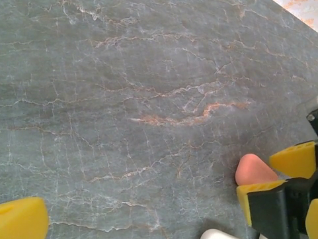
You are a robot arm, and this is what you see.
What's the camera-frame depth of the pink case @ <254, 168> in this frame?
29.5 centimetres
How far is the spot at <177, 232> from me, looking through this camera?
24.9 centimetres
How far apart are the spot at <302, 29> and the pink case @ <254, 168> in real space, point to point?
35.8 centimetres
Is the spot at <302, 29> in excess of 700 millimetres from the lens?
No
